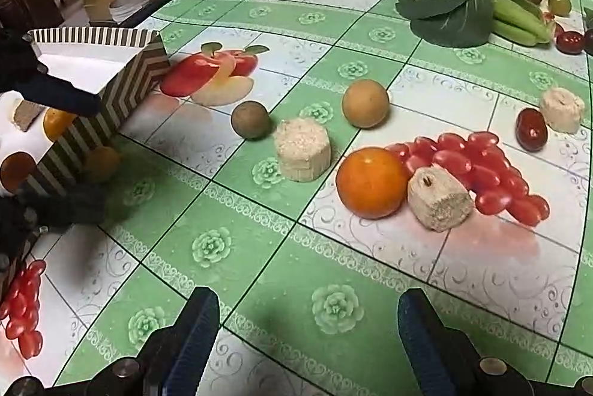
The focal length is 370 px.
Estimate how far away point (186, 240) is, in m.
0.18
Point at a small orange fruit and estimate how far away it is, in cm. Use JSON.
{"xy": [371, 177], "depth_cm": 15.5}
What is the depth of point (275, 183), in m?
0.19
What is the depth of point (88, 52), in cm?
29.4
